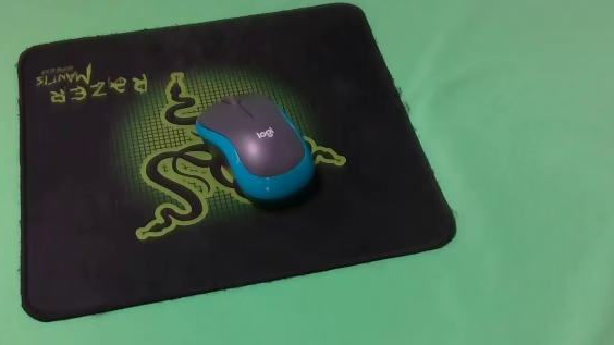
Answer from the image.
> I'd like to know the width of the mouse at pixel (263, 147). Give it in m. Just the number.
0.051
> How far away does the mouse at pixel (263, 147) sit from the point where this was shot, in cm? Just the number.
41.6
